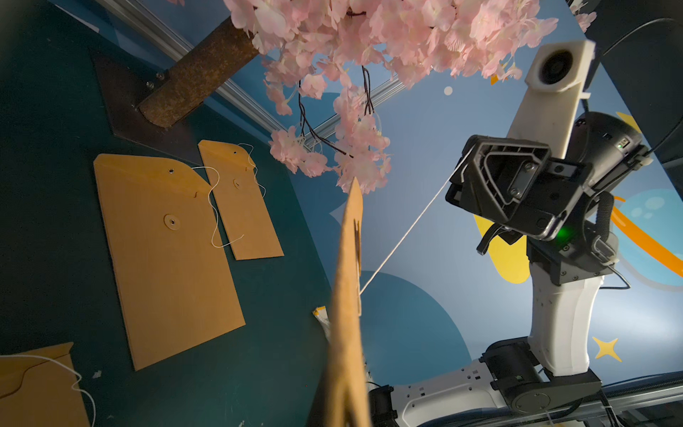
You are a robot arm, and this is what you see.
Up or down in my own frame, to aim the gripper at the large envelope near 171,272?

Down.

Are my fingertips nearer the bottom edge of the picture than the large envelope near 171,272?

Yes.

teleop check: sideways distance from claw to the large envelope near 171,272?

21.9 cm left.

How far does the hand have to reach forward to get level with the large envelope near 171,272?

~20.0 cm.

